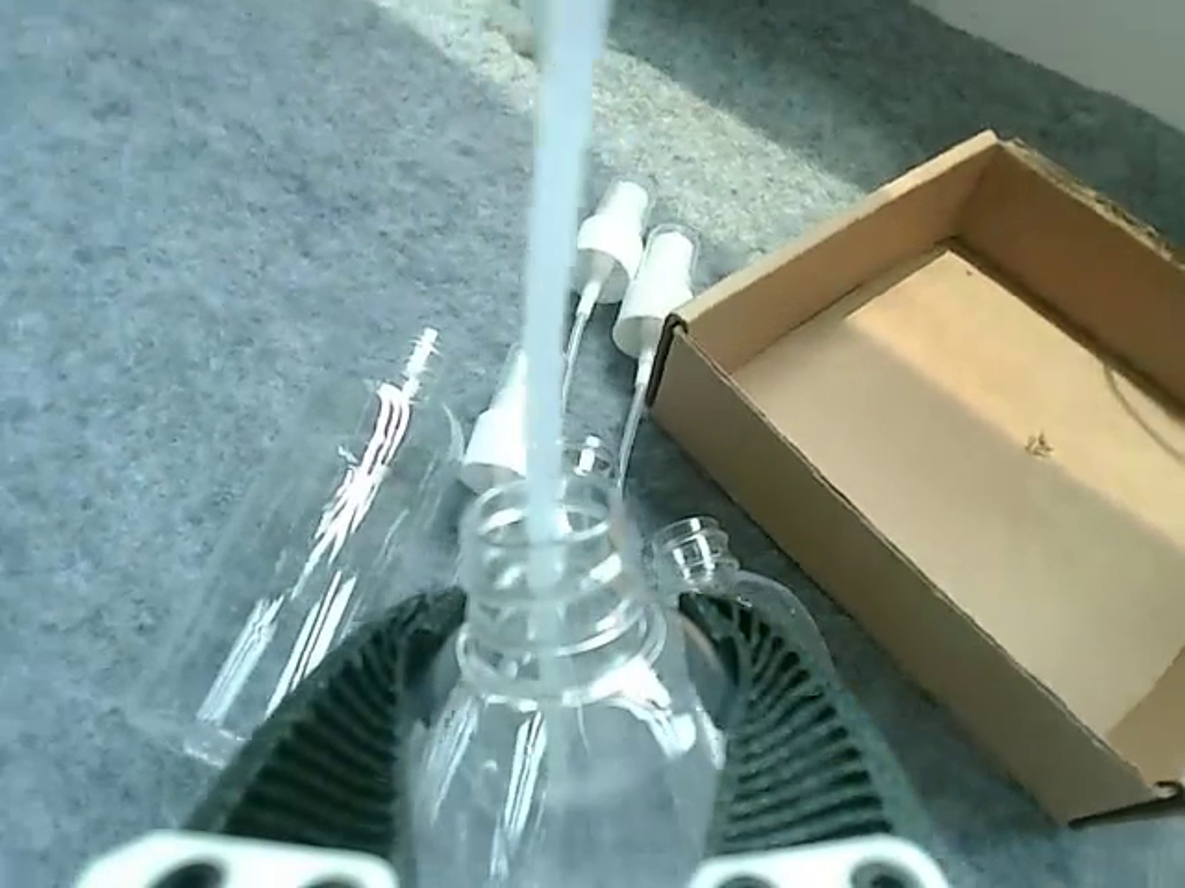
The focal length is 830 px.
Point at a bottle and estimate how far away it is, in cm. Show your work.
Location: (343, 500)
Edges: (205, 758), (438, 359)
Size in the image = √((438 - 205)² + (758 - 359)²) = 462 px
Actual size ≈ 12.0 cm
Depth = focal length · actual size / size in the image = 830 · 12.0 / 462 = 21.6 cm
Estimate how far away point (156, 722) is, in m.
0.186
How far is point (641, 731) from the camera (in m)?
0.091
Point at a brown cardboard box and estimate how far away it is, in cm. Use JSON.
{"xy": [935, 389], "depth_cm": 26.7}
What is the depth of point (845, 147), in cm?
33.2
